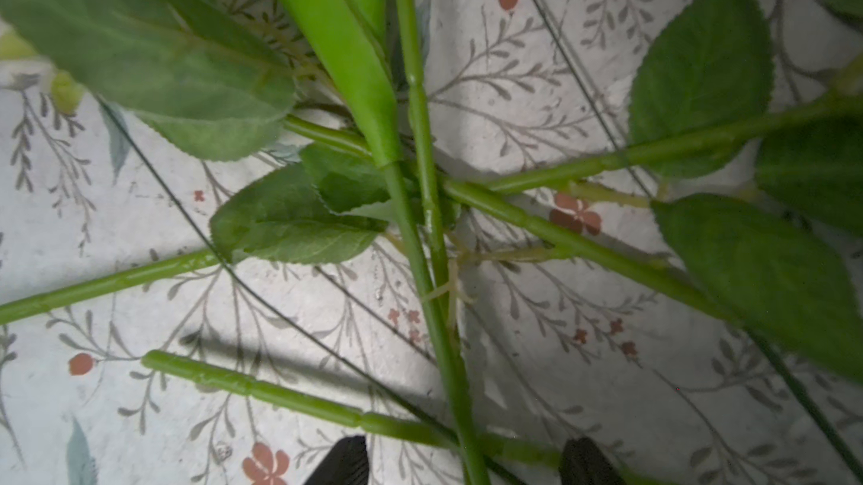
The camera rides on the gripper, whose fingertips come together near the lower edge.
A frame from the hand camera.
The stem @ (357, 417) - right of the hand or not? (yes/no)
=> No.
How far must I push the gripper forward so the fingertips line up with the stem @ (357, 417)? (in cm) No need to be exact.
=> Looking down the gripper's axis, the fingertips are behind the stem @ (357, 417) by 2 centimeters.
